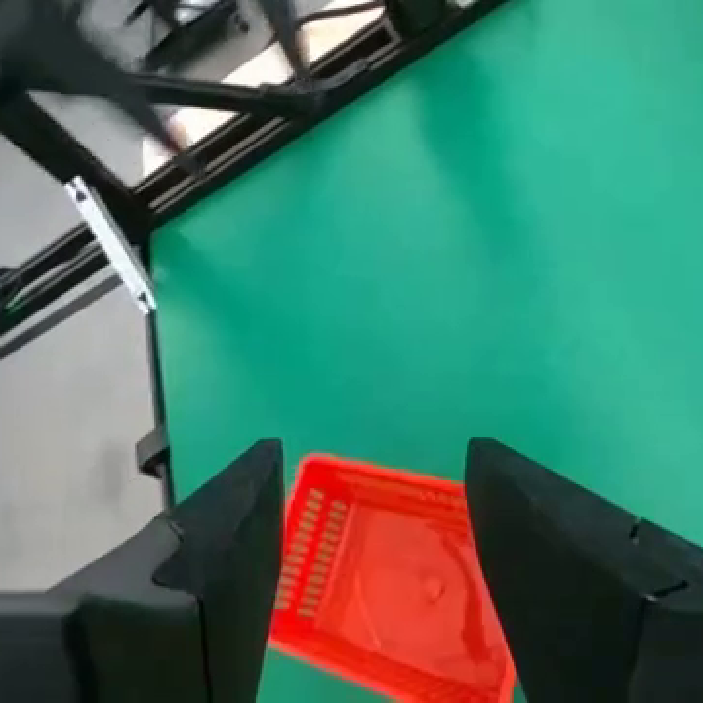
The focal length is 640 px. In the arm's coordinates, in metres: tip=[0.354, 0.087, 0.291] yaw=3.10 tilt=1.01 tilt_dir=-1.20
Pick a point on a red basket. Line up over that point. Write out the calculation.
Red basket: at (385, 616)
Going straight down, the gripper lands at: (645, 637)
Gap right in the picture ≈ -0.143 m
Gap up in the picture ≈ 0.022 m
Picture right, in the arm's axes = (cos(yaw), sin(yaw)) = (cos(3.10), sin(3.10)) = (-0.999, 0.042)
Picture up, in the arm's axes = (-sin(yaw), cos(yaw)) = (-0.042, -0.999)
Move = gap right * picture right + gap up * picture up = -0.143 * (-0.999, 0.042) + 0.022 * (-0.042, -0.999) = (0.142, -0.028) m
New position = tip + move = (0.354, 0.087) + (0.142, -0.028) = (0.496, 0.059) m
Length of the move = sqrt(0.142^2 + (-0.028)^2) = 0.145 m
Lined up before the move (within 0.02 m)? 0.145 >= 0.02, so no
